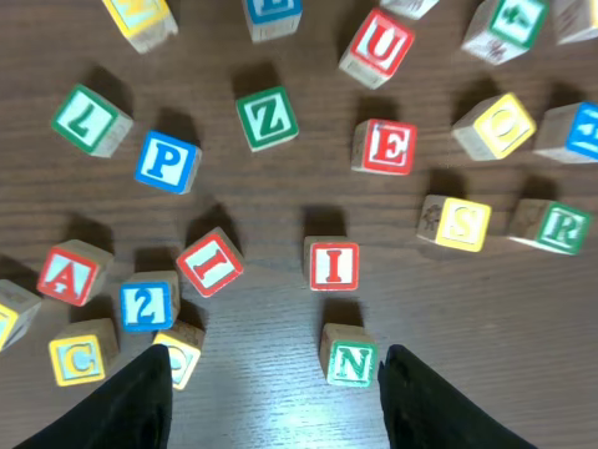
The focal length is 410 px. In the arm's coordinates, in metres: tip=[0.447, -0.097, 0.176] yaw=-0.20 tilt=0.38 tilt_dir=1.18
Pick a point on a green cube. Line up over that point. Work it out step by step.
Green cube: pixel (265, 112)
Where the gripper would land: (251, 251)
Offset right in the image ≈ 0.008 m
Offset up in the image ≈ 0.086 m
Image right, in the arm's axes = (cos(yaw), sin(yaw)) = (cos(-0.20), sin(-0.20)) = (0.980, -0.199)
Image up, in the arm's axes = (-sin(yaw), cos(yaw)) = (0.199, 0.980)
Move = offset right * image right + offset up * image up = 0.008 * (0.980, -0.199) + 0.086 * (0.199, 0.980) = (0.025, 0.083) m
Target = tip + move = (0.447, -0.097) + (0.025, 0.083) = (0.472, -0.014) m
Length of the move = sqrt(0.025^2 + 0.083^2) = 0.087 m
Lined up to begin with (within 0.02 m)? 0.087 >= 0.02, so no
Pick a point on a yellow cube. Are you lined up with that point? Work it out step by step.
Yellow cube: pixel (84, 349)
Where the gripper would land: (251, 251)
Offset right in the image ≈ -0.102 m
Offset up in the image ≈ -0.057 m
Image right, in the arm's axes = (cos(yaw), sin(yaw)) = (cos(-0.20), sin(-0.20)) = (0.980, -0.199)
Image up, in the arm's axes = (-sin(yaw), cos(yaw)) = (0.199, 0.980)
Move = offset right * image right + offset up * image up = -0.102 * (0.980, -0.199) + (-0.057) * (0.199, 0.980) = (-0.111, -0.036) m
Target = tip + move = (0.447, -0.097) + (-0.111, -0.036) = (0.336, -0.133) m
Length of the move = sqrt((-0.111)^2 + (-0.036)^2) = 0.117 m
Lined up (within 0.02 m)? 0.117 >= 0.02, so no
